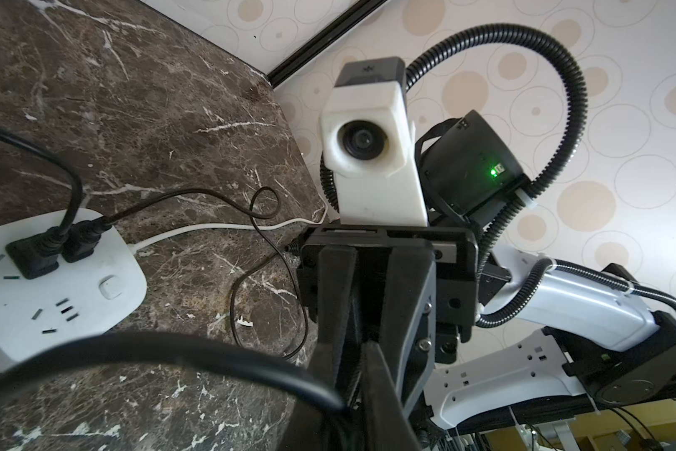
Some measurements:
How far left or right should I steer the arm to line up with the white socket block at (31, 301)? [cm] Left 21.4 cm
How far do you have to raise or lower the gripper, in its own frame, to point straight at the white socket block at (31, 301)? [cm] Down 5.8 cm
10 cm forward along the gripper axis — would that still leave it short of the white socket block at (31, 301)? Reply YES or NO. NO
